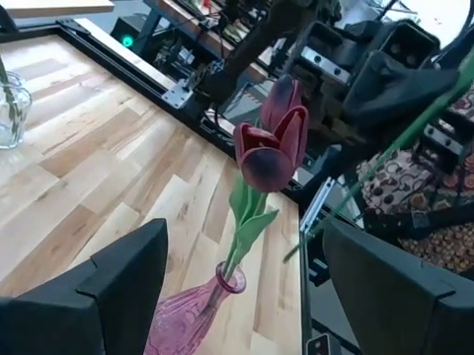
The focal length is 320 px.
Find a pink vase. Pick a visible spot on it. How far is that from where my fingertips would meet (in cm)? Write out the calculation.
Where the fingertips would meet: at (250, 235), depth ≈ 11.0 cm
Pink vase: at (186, 311), depth ≈ 33.9 cm
Ahead = object depth − fingertip depth = 33.9 − 11.0 = 22.9 cm
Right of the fingertips ≈ -4.6 cm
Down from the fingertips ≈ 12.0 cm
Total distance = √(ahead² + right² + down²) = √(22.9² + (-4.6)² + 12.0²) = 26.3 cm
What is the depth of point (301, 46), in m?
0.28
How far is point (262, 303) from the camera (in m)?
0.53
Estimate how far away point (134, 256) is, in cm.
7.5
